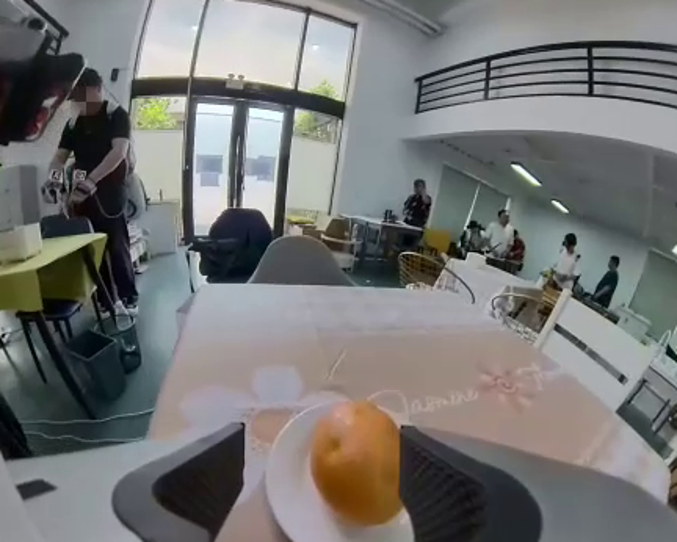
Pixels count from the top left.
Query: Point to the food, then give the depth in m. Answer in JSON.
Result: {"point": [356, 458], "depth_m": 0.11}
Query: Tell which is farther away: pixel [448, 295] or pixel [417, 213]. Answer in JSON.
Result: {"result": "pixel [417, 213]"}
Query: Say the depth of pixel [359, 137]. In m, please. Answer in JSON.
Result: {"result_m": 4.06}
